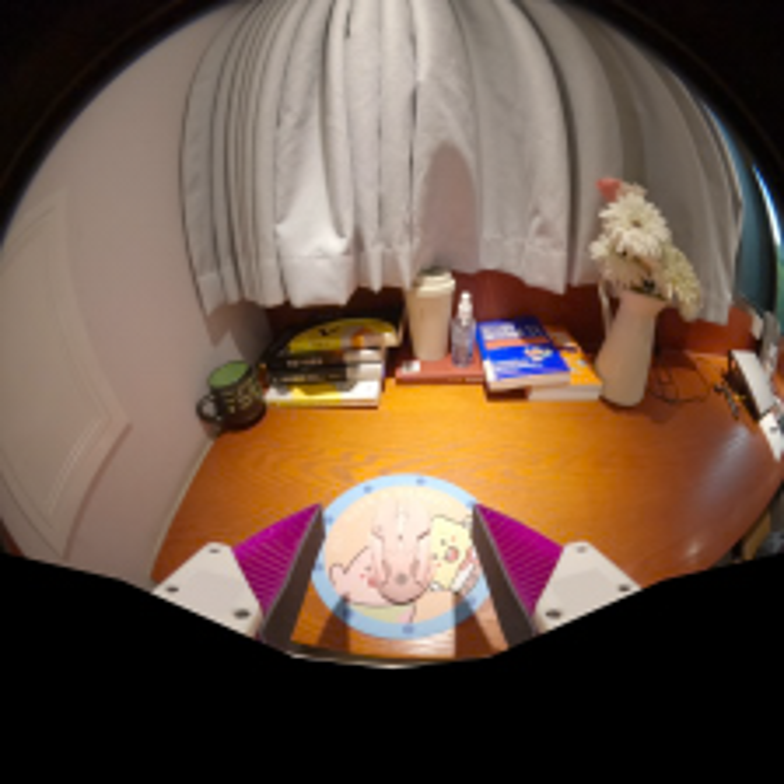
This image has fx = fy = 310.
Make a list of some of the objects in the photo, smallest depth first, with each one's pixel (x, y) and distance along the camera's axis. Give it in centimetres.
1. round cartoon placemat: [397, 558]; 27.1 cm
2. white flower: [621, 271]; 31.9 cm
3. white vase: [621, 362]; 42.2 cm
4. dark green mug: [232, 400]; 45.5 cm
5. book: [586, 383]; 45.8 cm
6. white tumbler: [428, 299]; 48.5 cm
7. clear spray bottle: [463, 327]; 49.7 cm
8. book: [516, 351]; 51.9 cm
9. book: [330, 393]; 52.0 cm
10. book: [330, 372]; 52.7 cm
11. book: [278, 358]; 54.9 cm
12. book: [337, 334]; 54.9 cm
13. book: [407, 369]; 55.6 cm

